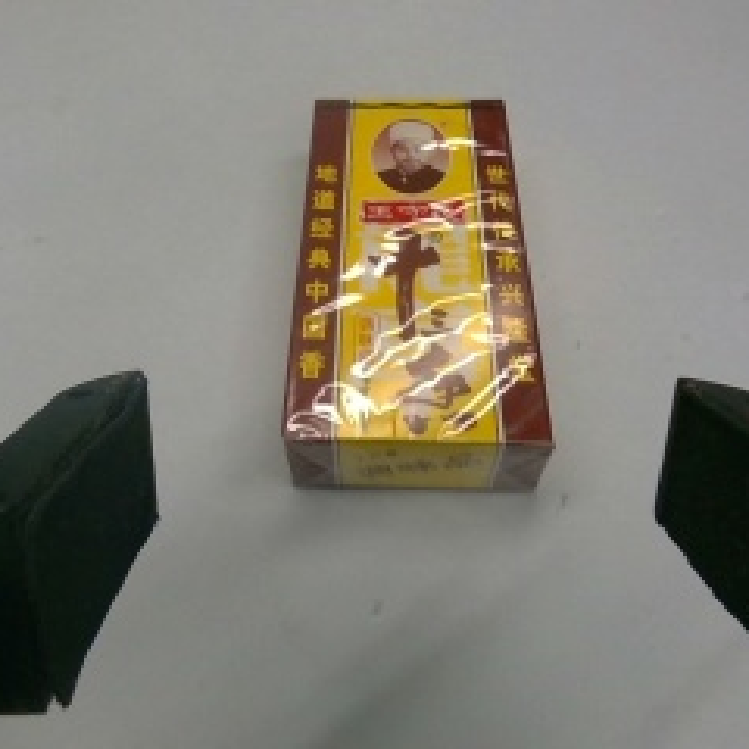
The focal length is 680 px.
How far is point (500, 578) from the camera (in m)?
0.149
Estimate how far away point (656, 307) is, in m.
0.189
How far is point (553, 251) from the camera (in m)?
0.202
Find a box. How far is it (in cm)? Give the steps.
Pixel: (416, 382)
Edges: (294, 294), (532, 294)
Apparent size = 532 − 294 = 238 px
True size ≈ 5.7 cm
Depth = focal length × true size / apparent size = 680 × 5.7 / 238 = 16.3 cm
